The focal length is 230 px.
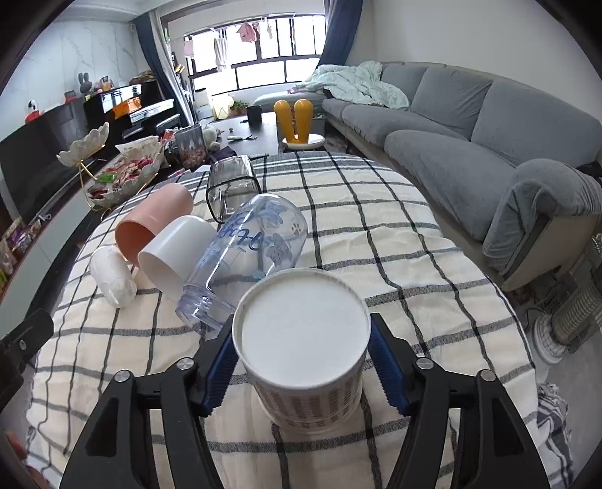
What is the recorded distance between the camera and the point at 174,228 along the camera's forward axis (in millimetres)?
181

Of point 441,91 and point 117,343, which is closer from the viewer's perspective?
point 117,343

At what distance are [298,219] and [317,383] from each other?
5.73 inches

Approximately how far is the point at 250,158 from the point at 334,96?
1.573 m

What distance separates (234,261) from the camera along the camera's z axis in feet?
0.482

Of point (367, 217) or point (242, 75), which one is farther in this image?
point (242, 75)

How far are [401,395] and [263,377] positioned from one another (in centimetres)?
4.7

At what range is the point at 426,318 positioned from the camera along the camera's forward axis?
172mm

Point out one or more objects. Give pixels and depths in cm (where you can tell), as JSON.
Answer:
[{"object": "grey sofa", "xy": [490, 143]}, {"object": "checked tablecloth", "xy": [396, 240], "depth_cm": 24.0}, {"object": "brown houndstooth paper cup", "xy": [305, 350], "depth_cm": 7.7}, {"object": "heater", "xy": [571, 312]}]

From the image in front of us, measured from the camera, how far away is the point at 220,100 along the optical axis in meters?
3.426

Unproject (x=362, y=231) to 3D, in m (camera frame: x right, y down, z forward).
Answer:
(0.065, -0.031, 0.253)

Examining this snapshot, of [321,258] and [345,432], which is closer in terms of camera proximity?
[345,432]

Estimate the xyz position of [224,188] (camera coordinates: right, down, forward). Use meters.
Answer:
(-0.102, -0.090, 0.274)

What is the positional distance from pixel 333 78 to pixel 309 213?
238.9cm

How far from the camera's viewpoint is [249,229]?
0.528 ft

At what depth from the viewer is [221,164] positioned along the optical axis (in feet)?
0.945

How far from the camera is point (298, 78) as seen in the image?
3.467 meters

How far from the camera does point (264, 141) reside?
82.5 cm
